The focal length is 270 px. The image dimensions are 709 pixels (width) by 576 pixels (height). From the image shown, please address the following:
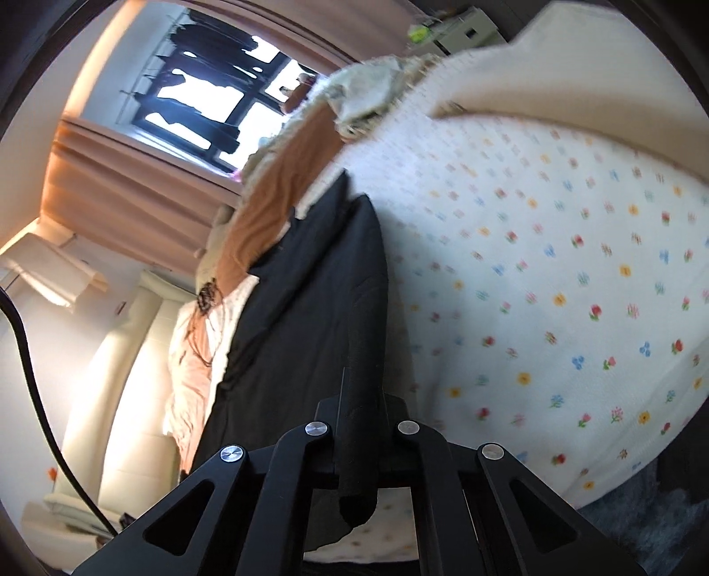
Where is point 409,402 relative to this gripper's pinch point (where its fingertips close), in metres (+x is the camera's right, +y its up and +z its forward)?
(0.034, -0.031, 0.051)

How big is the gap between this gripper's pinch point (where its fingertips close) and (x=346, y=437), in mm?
52

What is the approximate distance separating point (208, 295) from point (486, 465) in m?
1.198

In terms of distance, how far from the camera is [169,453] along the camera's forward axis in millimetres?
965

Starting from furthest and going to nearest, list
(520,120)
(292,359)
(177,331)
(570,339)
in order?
1. (177,331)
2. (292,359)
3. (520,120)
4. (570,339)

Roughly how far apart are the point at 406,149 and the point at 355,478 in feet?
1.405

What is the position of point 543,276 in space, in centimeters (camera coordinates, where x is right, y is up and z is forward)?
(10.9, 1.7, 13.5)

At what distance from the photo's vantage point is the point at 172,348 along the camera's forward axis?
1.352 m

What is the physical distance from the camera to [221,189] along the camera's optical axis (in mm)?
1460

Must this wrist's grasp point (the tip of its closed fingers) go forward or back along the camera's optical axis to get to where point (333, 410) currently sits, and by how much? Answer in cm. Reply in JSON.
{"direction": "back", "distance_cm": 3.4}

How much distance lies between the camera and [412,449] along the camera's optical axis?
75 millimetres

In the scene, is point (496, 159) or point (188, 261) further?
point (188, 261)

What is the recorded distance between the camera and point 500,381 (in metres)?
0.134

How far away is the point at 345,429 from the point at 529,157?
0.774 feet

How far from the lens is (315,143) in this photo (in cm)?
80.6

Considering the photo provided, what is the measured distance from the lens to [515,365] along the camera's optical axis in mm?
130

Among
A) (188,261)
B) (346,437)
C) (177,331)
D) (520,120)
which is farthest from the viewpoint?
(188,261)

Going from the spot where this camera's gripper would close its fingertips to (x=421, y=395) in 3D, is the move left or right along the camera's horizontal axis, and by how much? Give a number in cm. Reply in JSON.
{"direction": "right", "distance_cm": 4.1}

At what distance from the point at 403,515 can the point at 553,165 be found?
271mm

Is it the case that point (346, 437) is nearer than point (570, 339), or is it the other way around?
point (346, 437)

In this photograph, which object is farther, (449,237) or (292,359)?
(292,359)

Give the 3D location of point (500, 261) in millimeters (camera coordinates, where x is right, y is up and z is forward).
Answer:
(95, 29, 165)

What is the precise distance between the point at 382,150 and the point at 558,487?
0.536 m

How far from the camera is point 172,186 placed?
4.484 feet

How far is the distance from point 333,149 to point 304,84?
1.615m

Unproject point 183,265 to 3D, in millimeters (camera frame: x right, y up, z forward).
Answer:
(-1313, 298, 1727)

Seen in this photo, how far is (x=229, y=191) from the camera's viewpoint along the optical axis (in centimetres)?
148.5
